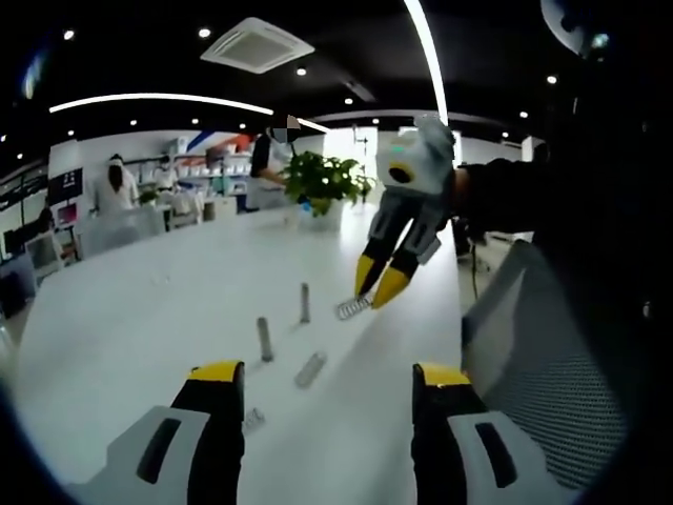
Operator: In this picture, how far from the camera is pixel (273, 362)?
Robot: 24.1 centimetres
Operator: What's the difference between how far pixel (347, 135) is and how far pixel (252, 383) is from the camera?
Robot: 452.8 centimetres
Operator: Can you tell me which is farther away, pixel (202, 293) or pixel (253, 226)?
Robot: pixel (253, 226)
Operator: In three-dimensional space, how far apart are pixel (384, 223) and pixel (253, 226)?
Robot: 86.9 centimetres
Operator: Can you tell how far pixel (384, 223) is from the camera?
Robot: 24.3 centimetres
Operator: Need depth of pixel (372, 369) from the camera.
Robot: 23.7 centimetres
